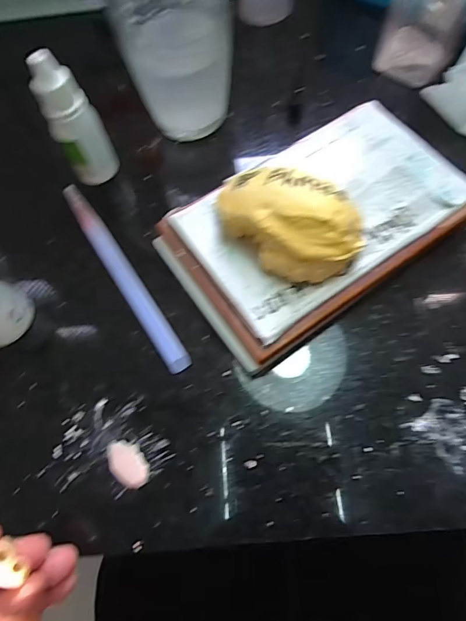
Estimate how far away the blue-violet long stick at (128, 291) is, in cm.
22.0
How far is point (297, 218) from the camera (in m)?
0.164
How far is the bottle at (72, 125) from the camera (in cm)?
21.4
